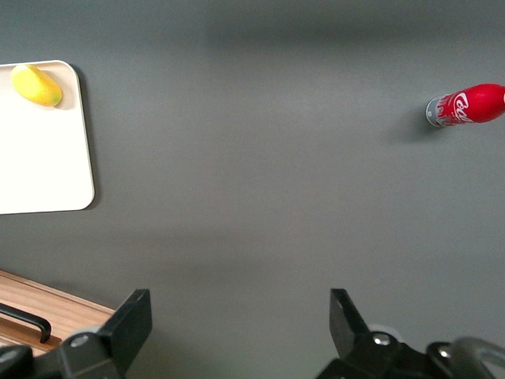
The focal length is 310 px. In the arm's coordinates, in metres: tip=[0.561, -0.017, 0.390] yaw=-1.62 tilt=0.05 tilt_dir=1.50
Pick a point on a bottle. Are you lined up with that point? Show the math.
Bottle: pixel (479, 103)
Going straight down, the gripper lands at: (261, 191)
Offset right in the picture ≈ 0.288 m
Offset up in the picture ≈ 0.128 m
Picture right, in the arm's axes = (cos(yaw), sin(yaw)) = (cos(-1.62), sin(-1.62)) = (-0.049, -0.999)
Picture up, in the arm's axes = (-sin(yaw), cos(yaw)) = (0.999, -0.049)
Move = offset right × picture right + offset up × picture up = 0.288 × (-0.049, -0.999) + 0.128 × (0.999, -0.049) = (0.114, -0.294) m
New position = tip + move = (0.561, -0.017) + (0.114, -0.294) = (0.675, -0.311) m
Length of the move = √(0.114² + (-0.294)²) = 0.315 m
Lined up (within 0.02 m)? 0.315 ≥ 0.02, so no
